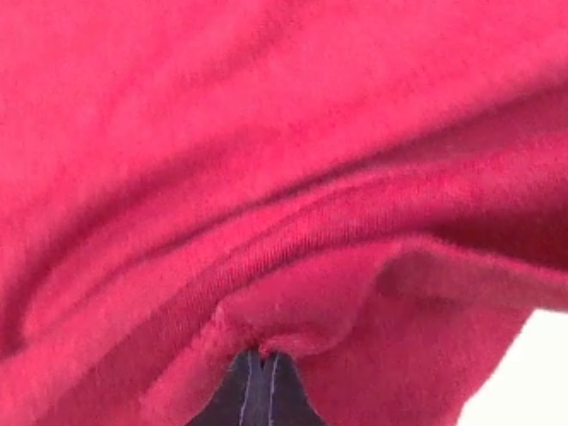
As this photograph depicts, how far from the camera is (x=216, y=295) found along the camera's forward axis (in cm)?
14.8

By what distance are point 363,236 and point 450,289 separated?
0.079ft

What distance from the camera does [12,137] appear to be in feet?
0.497

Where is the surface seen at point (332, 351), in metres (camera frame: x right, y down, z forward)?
(0.011, 0.032, 0.152)

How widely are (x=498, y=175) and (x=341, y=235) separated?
0.036 m

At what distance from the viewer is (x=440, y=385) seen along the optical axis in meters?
0.155

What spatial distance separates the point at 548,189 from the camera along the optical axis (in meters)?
0.145

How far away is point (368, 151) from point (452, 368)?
5.5cm

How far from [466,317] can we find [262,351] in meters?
0.049

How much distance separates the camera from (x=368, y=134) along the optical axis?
5.81 inches

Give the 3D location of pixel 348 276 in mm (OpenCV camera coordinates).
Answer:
(14, 14, 144)

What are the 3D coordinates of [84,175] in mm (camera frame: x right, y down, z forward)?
(-44, -8, 149)

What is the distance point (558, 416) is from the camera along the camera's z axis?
16.1 centimetres

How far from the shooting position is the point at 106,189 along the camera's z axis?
0.149 metres

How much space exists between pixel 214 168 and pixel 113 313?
0.039 m

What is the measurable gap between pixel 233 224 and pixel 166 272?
18 millimetres

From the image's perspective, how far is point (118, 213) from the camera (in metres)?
0.151

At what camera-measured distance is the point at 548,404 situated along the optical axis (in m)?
0.161
